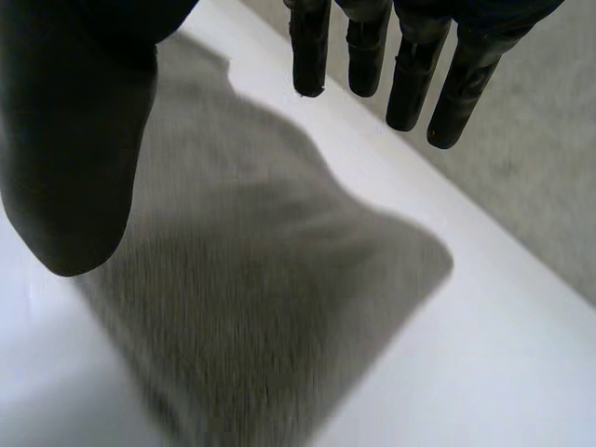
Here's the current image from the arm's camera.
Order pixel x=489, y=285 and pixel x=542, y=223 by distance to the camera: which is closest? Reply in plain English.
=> The nearer one is pixel x=489, y=285.
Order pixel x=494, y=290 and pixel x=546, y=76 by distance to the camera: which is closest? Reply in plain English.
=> The nearer one is pixel x=494, y=290.
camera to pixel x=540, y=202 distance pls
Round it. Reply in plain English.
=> 22 inches.
